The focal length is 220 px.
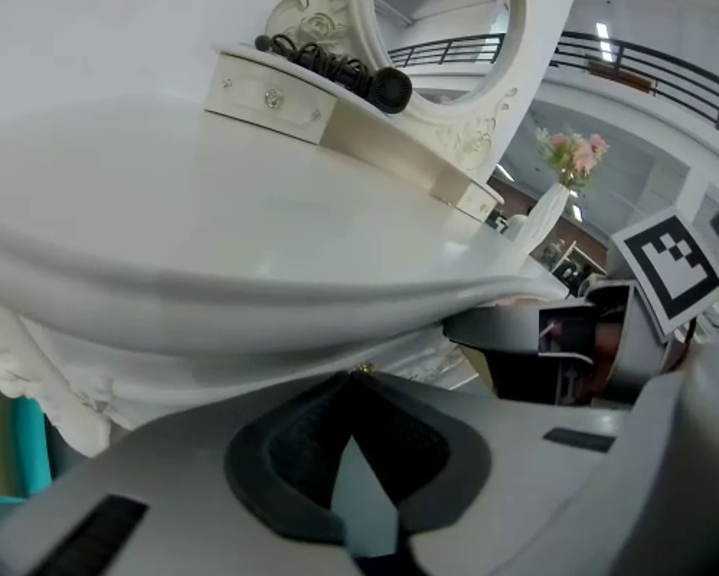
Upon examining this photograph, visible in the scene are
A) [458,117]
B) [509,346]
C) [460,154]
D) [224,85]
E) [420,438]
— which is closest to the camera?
[420,438]

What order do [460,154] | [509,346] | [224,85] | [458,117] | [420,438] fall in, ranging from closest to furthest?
[420,438] < [509,346] < [224,85] < [458,117] < [460,154]

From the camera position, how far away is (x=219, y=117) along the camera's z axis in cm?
18.2

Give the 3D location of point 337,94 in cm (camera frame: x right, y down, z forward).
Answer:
(-2.7, -26.0, 22.2)

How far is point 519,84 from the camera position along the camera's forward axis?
1.257 feet

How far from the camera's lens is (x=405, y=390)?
9.3 cm

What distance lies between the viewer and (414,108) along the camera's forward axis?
1.194 feet

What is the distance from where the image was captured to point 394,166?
0.41 meters

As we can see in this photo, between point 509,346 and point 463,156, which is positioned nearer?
point 509,346

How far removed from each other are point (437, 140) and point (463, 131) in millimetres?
92

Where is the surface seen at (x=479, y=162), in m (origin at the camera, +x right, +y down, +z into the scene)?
(0.369, -0.371, 0.543)

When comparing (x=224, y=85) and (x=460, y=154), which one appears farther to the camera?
(x=460, y=154)

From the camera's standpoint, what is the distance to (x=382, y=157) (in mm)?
386

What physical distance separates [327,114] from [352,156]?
0.10 m

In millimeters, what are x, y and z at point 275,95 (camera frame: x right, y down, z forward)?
(-103, -235, 194)

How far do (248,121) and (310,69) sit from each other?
0.12 meters

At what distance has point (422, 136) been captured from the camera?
42.9cm

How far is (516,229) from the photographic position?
55.2cm

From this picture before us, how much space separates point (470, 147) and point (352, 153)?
389 mm

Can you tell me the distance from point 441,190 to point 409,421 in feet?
1.67

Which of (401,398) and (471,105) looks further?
(471,105)

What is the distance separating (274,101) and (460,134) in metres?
0.49

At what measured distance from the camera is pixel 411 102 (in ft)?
1.15
